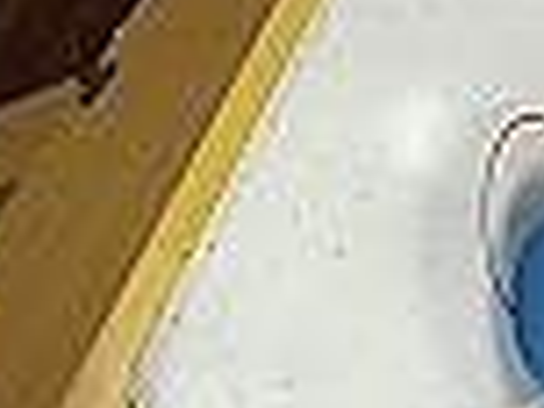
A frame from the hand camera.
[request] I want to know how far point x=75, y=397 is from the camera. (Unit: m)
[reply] About 0.166m.
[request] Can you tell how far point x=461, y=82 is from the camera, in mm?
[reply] About 306mm.
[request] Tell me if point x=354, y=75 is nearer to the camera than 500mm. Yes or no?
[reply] Yes.
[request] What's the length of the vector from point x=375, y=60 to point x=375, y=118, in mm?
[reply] About 25mm.
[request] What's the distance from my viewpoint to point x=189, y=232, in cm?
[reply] About 18.8cm.
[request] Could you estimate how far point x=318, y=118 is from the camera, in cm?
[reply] About 24.5cm.
